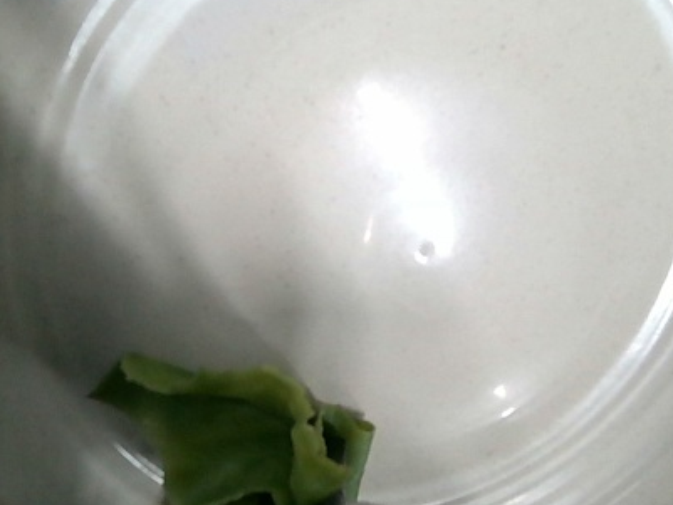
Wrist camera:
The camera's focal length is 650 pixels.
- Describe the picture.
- A crumpled green leafy item sits at the bottom of the view, against a pale, shiny round surface with curved, clear-looking edges.
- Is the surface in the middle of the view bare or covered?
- It is bare, apart from some glare and shadow.
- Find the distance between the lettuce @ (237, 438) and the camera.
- 5.3 inches
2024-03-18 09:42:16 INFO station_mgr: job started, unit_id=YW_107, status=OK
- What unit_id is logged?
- The logged unit_id is YW_107.
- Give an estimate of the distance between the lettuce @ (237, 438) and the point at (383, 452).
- 1.8 inches
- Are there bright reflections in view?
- Yes, there are bright reflections.
